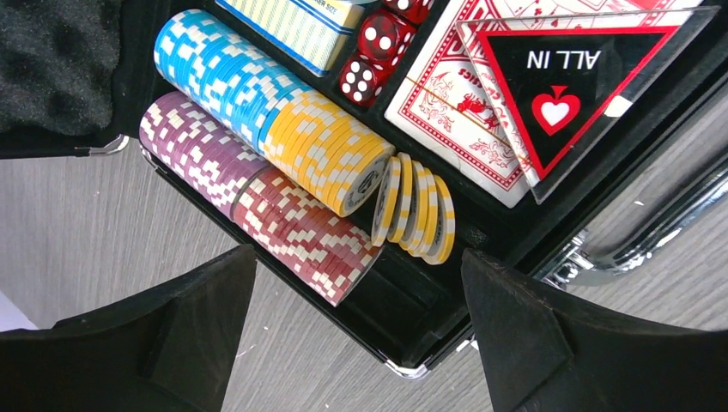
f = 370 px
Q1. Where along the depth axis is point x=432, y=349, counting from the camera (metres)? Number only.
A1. 0.177

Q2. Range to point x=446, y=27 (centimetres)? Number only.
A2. 13.5

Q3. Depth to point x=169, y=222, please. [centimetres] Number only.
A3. 28.2

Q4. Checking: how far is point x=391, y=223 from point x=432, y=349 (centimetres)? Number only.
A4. 6.8

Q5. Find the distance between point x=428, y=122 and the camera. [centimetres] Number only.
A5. 14.9

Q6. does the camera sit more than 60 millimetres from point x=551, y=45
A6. yes

